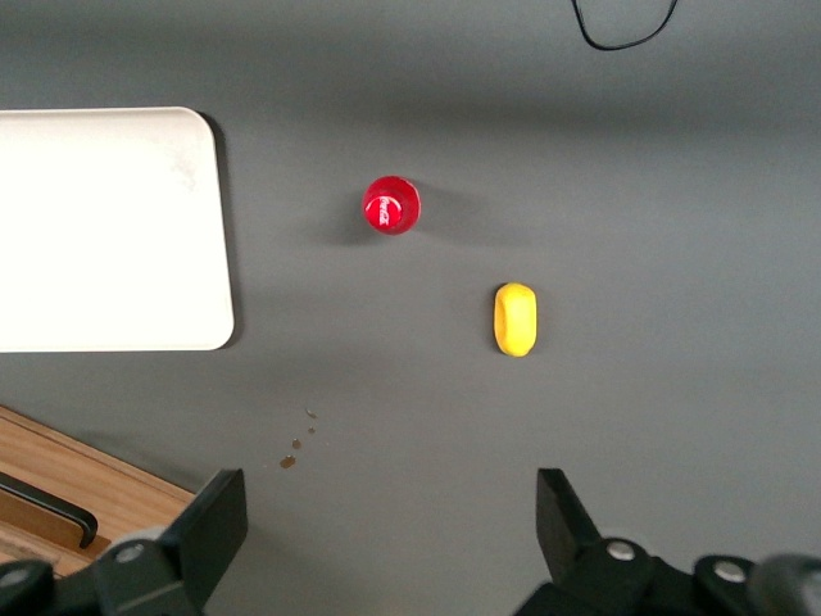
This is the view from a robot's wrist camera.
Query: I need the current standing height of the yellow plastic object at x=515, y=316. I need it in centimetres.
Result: 4.5 centimeters
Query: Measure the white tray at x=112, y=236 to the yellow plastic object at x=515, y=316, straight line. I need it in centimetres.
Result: 45.5 centimeters
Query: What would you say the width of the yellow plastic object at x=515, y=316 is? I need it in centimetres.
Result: 4.5 centimeters
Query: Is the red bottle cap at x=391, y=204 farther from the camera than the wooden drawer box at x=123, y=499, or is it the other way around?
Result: The wooden drawer box
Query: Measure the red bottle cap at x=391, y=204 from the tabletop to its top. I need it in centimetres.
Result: 18.3 centimeters
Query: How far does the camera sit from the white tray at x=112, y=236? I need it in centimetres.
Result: 55.0 centimeters
